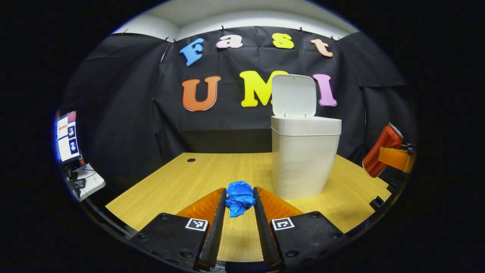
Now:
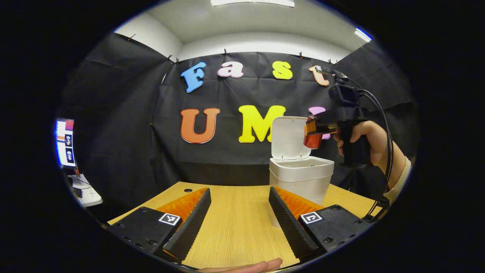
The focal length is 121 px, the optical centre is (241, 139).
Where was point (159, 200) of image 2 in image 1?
[163, 173]
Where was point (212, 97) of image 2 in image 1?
[212, 67]
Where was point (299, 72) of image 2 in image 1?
[301, 43]
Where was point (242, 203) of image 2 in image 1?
[245, 168]
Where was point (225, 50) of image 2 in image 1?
[222, 27]
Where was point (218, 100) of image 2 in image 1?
[218, 69]
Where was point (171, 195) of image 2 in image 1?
[176, 167]
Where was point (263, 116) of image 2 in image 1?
[265, 81]
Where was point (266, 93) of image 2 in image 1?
[268, 60]
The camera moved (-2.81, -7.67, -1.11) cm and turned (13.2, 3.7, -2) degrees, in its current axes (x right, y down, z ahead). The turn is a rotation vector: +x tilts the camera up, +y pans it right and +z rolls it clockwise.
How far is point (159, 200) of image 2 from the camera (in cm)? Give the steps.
Match in image 1: (163, 173)
Lens distortion: too large to triangulate
Estimated depth ≈ 43.1 cm
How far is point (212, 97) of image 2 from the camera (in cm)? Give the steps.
Match in image 1: (212, 67)
Lens distortion: too large to triangulate
Estimated depth ≈ 84.3 cm
